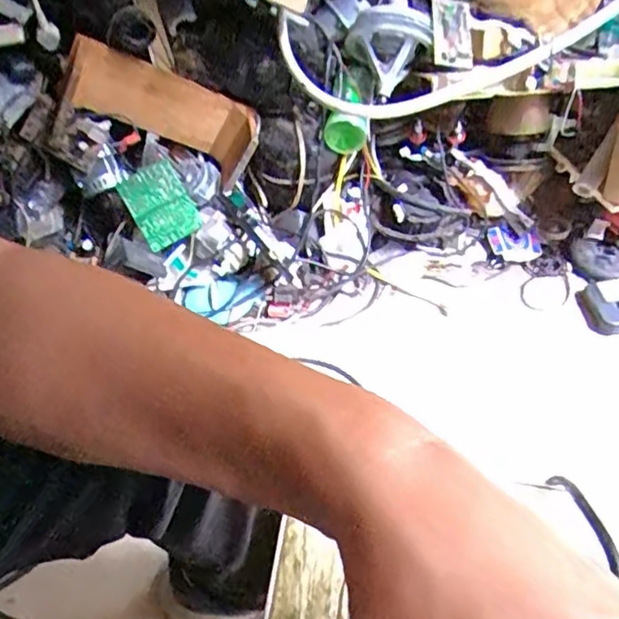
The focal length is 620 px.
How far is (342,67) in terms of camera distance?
97.2 cm

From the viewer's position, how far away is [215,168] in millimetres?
1076

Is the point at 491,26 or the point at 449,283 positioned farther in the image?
the point at 449,283

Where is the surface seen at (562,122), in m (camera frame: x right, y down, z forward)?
(0.409, -0.303, 1.016)

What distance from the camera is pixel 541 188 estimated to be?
107.7 cm

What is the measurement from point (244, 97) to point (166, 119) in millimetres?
133

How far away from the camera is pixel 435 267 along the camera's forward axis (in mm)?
1112

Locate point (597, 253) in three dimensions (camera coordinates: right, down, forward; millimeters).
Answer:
(511, -100, 1115)

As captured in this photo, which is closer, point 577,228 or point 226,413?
point 226,413

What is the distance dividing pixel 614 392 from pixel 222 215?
744 mm

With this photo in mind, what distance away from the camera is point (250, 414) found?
21.5 centimetres

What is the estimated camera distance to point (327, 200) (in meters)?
1.074

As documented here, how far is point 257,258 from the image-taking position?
1.027 metres

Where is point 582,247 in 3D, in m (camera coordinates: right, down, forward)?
(0.485, -0.110, 1.115)

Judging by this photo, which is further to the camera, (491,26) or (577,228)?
(577,228)

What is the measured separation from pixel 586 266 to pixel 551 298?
106 millimetres

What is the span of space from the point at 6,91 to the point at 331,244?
22.60 inches

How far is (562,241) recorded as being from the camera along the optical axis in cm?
111.4

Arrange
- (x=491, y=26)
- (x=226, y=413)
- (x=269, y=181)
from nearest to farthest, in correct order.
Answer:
1. (x=226, y=413)
2. (x=491, y=26)
3. (x=269, y=181)

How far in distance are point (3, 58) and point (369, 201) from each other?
0.619 m

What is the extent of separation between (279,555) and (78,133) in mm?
794

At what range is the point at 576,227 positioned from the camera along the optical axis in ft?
3.613

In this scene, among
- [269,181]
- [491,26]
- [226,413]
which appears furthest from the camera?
[269,181]
